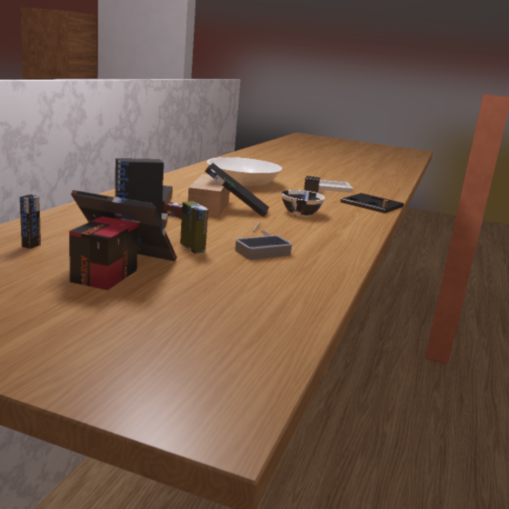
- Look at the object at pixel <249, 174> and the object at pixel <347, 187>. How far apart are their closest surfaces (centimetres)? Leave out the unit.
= 7.9
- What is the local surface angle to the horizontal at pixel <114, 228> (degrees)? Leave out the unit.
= 0
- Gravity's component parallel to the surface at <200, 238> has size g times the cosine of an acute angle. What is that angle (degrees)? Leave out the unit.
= 0
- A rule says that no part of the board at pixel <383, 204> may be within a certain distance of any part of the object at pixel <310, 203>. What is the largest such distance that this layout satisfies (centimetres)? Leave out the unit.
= 11.9
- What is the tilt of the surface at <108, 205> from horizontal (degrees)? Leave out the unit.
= 50
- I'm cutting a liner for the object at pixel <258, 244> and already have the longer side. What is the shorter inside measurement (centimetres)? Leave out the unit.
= 4.0
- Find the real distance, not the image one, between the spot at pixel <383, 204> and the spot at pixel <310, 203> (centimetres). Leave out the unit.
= 20.6
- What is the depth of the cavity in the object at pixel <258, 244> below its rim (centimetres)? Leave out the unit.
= 1.4
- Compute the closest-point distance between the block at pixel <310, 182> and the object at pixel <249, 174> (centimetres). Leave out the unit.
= 5.5
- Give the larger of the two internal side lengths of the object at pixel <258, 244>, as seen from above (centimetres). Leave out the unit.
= 6.9
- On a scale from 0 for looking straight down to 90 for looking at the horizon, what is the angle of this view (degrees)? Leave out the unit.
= 71
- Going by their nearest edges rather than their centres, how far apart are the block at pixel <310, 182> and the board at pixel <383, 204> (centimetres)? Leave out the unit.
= 7.1
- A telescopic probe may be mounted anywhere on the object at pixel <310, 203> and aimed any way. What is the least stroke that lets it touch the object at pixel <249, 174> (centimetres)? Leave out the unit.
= 12.3
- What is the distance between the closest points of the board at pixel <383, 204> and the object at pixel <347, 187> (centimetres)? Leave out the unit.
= 3.3
